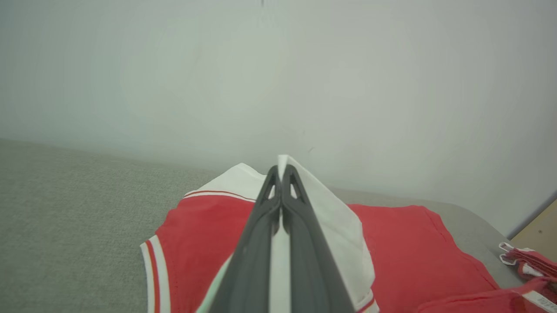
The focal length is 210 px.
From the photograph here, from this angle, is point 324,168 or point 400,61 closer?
point 400,61

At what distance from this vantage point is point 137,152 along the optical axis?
0.420 metres

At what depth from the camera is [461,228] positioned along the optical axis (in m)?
0.410

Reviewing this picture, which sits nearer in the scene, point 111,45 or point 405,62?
point 111,45

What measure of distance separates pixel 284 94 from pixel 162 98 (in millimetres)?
226

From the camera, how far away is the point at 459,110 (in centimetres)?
50.9

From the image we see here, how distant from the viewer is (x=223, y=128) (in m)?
0.431

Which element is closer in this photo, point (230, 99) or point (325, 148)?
point (230, 99)

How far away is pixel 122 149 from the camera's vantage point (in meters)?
0.410

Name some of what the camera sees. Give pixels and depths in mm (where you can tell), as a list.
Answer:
- pale wall (279, 65): 387 mm
- white cloth (321, 204)

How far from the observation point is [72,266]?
14.4cm

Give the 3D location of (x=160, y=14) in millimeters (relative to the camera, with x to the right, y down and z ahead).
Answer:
(-184, -234, 316)

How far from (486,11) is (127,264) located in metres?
0.685

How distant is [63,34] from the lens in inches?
11.83

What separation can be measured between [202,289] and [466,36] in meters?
0.619

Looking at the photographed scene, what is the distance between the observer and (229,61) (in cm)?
36.9

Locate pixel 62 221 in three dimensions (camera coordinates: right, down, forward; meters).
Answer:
(-0.184, 0.048, 0.170)

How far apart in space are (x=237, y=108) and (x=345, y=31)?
241mm
